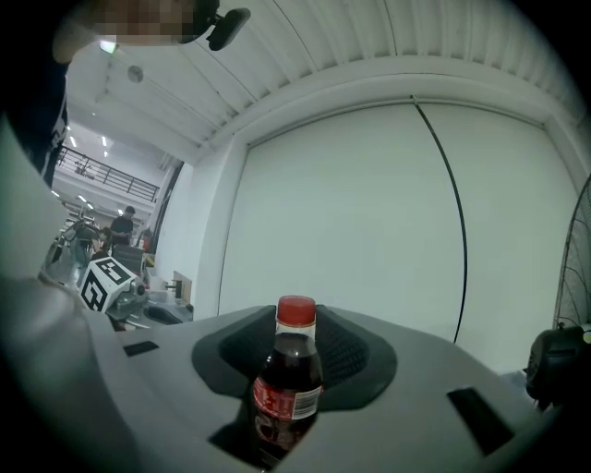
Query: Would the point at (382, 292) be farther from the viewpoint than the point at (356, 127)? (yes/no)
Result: no
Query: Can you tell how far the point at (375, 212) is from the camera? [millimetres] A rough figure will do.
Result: about 697 millimeters
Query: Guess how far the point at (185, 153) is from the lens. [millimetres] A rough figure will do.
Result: about 1658 millimeters
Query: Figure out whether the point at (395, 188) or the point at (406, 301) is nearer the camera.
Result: the point at (406, 301)
